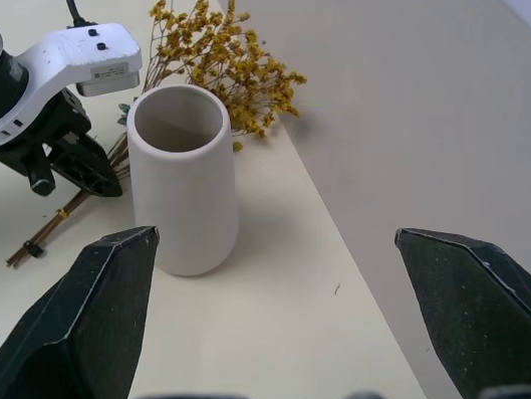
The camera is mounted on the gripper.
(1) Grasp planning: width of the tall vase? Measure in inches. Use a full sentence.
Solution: The tall vase measures 2.5 inches across.
